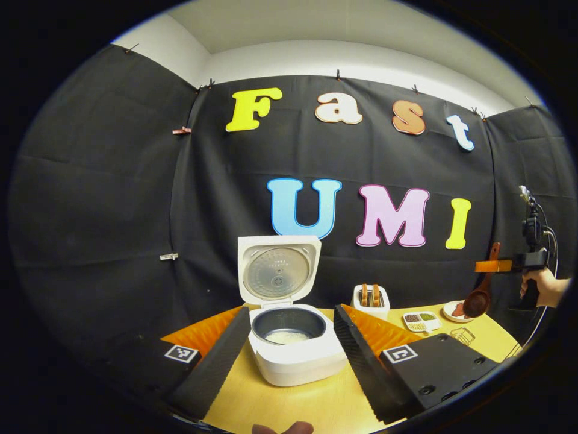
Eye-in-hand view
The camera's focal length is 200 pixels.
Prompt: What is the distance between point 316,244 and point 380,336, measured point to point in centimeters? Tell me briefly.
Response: Approximately 45.4cm.

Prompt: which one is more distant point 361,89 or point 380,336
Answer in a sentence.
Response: Point 361,89, it's more distant.

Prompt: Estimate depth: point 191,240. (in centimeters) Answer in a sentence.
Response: It's 88.7cm away.

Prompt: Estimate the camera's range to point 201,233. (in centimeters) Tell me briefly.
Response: 89.4cm.

